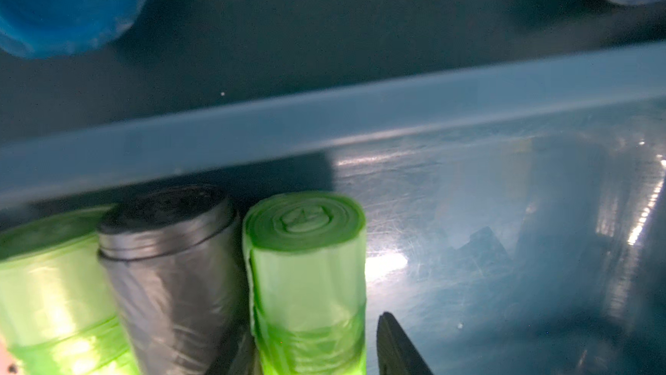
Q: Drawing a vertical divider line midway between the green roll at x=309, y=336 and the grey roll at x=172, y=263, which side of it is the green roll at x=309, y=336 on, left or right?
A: right
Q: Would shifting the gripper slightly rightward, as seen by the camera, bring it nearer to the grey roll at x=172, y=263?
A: no
